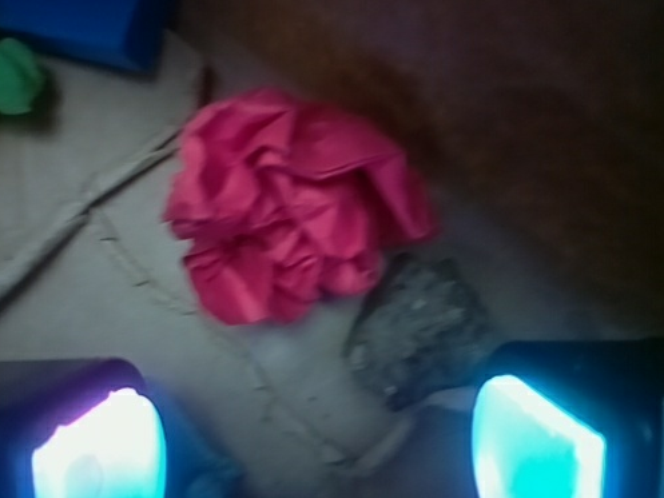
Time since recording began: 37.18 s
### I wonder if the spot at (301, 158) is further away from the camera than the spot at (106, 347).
no

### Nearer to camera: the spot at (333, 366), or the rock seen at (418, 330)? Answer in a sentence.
For the spot at (333, 366) versus the rock seen at (418, 330), closer to the camera is the rock seen at (418, 330).

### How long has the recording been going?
37.18 s

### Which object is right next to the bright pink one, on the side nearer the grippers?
The rough grey chunk

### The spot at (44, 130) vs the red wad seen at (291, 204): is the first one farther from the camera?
yes

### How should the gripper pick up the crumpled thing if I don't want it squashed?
Gently, with a light squeeze

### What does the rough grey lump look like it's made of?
Stone or concrete

